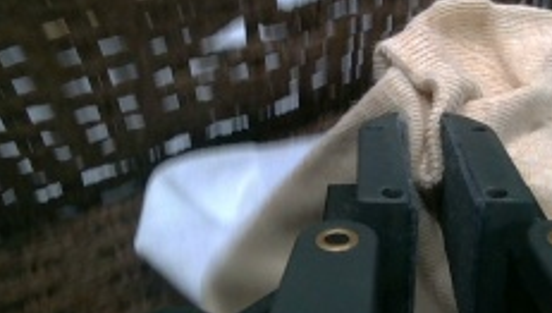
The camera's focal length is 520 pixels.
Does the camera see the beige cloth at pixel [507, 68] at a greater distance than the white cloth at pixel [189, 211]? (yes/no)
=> no
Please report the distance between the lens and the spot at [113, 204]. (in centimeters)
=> around 22.3 centimeters
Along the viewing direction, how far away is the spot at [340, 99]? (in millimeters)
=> around 249 millimeters
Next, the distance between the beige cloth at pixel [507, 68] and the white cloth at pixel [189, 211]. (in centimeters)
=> around 12.2 centimeters
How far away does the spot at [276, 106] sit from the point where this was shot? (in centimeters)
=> around 23.5 centimeters
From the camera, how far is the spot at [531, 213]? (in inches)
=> around 2.9 inches
